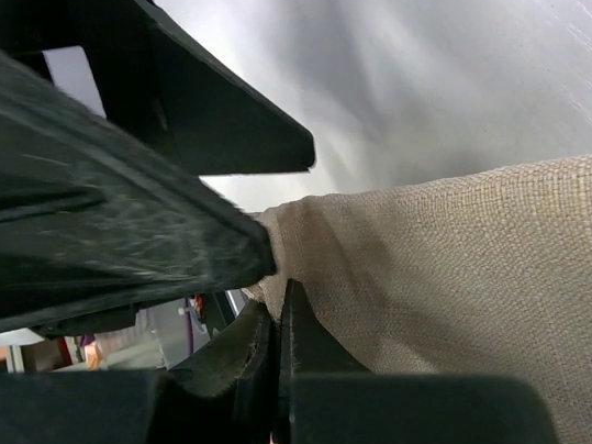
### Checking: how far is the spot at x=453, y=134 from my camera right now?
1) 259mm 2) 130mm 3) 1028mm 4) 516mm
2) 130mm

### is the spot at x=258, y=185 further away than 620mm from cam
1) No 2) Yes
1) No

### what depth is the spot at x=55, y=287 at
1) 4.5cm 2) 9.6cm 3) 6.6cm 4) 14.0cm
2) 9.6cm

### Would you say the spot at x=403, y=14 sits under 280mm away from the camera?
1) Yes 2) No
1) Yes

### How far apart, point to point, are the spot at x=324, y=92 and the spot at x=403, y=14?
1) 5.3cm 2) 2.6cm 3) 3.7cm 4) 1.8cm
1) 5.3cm

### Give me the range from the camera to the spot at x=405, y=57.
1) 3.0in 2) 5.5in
2) 5.5in

